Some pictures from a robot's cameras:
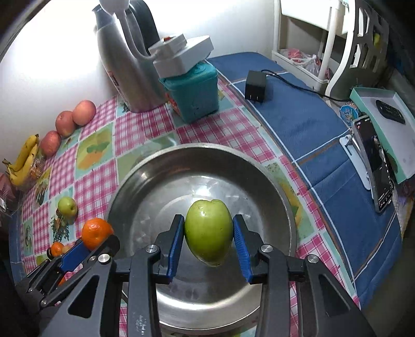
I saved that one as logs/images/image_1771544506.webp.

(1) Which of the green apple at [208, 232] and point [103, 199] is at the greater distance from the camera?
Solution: point [103, 199]
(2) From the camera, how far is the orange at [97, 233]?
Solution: around 0.125 m
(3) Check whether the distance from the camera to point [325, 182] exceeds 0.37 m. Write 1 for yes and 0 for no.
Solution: 0
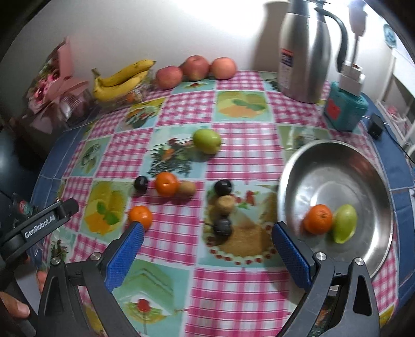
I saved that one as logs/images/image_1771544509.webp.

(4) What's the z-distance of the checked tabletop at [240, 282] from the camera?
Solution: around 0.159 m
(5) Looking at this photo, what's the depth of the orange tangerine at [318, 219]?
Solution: around 0.150 m
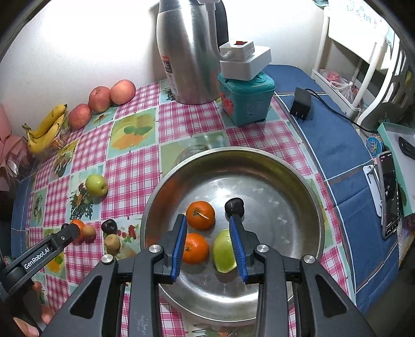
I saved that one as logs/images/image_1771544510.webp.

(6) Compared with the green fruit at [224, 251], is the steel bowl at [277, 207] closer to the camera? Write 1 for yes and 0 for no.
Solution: 0
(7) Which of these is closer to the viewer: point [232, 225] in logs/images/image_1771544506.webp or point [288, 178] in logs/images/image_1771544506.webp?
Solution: point [232, 225] in logs/images/image_1771544506.webp
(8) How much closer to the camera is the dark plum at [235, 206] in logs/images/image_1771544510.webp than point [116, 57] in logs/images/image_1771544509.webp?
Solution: 0.159 m
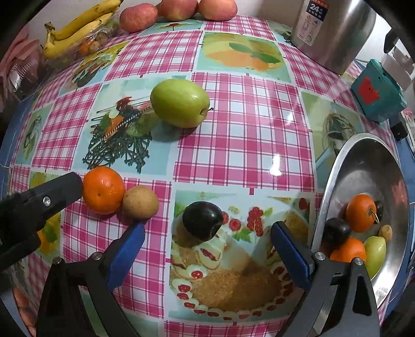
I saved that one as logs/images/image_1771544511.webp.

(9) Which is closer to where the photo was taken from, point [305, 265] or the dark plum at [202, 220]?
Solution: point [305, 265]
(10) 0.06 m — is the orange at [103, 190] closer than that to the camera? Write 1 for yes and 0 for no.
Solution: 0
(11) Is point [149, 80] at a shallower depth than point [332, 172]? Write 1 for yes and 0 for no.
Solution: 0
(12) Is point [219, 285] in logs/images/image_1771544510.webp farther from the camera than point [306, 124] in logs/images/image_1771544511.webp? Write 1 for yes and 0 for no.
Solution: 1
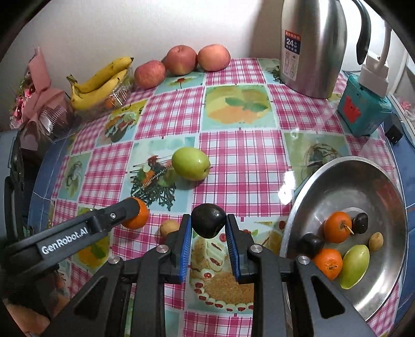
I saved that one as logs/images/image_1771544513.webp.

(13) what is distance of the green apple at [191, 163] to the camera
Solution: around 0.176 m
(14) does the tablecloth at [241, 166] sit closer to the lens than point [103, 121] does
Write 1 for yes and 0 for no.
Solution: 1
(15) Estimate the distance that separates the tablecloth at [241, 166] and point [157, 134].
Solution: around 0.149 m
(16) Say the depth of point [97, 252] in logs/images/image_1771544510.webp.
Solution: around 0.199 m
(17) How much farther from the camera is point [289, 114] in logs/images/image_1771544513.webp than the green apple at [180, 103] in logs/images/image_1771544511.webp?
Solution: 0.112 m
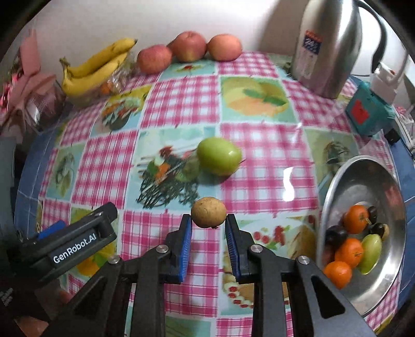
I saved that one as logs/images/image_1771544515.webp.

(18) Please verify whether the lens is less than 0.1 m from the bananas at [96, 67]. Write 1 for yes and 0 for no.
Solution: 0
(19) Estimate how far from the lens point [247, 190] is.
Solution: around 0.173 m
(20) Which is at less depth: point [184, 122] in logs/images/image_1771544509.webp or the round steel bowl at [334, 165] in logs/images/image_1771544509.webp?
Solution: the round steel bowl at [334, 165] in logs/images/image_1771544509.webp
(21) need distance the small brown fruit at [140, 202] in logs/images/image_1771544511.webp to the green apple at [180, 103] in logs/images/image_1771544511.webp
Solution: around 0.072 m
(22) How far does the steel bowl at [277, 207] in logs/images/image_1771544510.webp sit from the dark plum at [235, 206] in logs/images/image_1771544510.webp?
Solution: around 0.063 m
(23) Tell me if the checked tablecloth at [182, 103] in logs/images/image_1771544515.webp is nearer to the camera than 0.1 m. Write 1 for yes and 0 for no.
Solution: 0
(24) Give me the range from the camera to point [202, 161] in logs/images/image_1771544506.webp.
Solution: around 0.207 m
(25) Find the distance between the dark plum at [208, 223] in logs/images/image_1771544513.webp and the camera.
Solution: around 0.106 m
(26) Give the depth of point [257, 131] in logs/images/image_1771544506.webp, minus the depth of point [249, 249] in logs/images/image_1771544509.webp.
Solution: 0.060 m
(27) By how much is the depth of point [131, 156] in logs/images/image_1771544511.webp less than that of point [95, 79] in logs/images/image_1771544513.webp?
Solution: 0.149 m
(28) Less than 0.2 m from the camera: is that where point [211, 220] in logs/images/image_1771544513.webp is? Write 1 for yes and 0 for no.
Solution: 1
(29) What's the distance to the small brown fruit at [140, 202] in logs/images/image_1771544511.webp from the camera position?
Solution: around 0.096 m
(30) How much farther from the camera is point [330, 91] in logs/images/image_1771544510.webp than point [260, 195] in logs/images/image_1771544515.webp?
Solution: 0.155 m
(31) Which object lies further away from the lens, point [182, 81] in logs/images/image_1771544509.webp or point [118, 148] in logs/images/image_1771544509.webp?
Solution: point [182, 81] in logs/images/image_1771544509.webp
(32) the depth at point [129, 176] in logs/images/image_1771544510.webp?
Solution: around 0.252 m
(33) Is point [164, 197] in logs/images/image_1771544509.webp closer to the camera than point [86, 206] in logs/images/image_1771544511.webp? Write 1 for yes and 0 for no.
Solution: 0
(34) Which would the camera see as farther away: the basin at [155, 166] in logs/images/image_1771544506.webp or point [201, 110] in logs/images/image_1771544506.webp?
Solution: point [201, 110] in logs/images/image_1771544506.webp
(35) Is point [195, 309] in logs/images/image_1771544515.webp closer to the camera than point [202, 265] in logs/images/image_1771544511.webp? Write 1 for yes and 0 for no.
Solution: 0
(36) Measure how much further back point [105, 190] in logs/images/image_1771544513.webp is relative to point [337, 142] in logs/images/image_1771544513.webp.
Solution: around 0.053 m
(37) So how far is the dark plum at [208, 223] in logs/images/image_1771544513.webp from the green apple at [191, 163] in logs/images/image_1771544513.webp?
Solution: around 0.086 m
